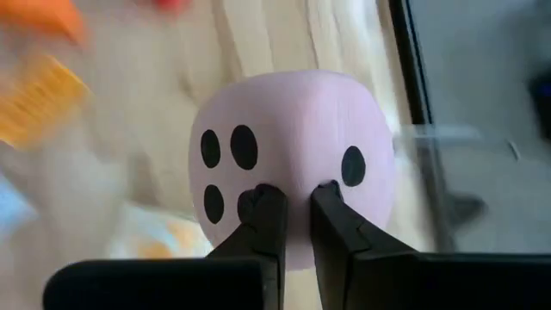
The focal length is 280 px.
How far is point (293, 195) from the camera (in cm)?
9.9
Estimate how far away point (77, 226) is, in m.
0.22
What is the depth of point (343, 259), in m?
0.07
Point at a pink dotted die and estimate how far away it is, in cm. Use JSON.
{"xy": [293, 164], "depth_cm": 10.0}
